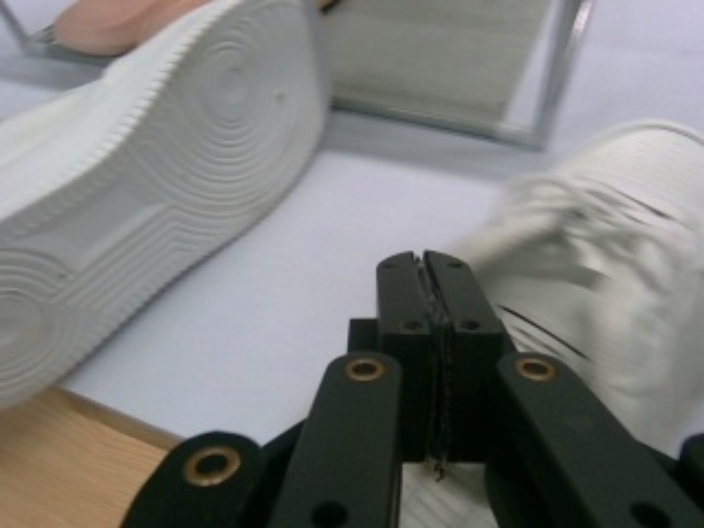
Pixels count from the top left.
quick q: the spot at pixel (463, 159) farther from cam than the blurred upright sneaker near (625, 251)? Yes
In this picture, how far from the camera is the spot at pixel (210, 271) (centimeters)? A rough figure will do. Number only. 28
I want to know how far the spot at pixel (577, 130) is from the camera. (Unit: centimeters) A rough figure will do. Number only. 31
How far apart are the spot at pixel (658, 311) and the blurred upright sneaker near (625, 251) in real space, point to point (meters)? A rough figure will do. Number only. 0.02
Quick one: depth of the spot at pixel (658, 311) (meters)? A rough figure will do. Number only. 0.15
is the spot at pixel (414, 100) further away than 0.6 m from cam No
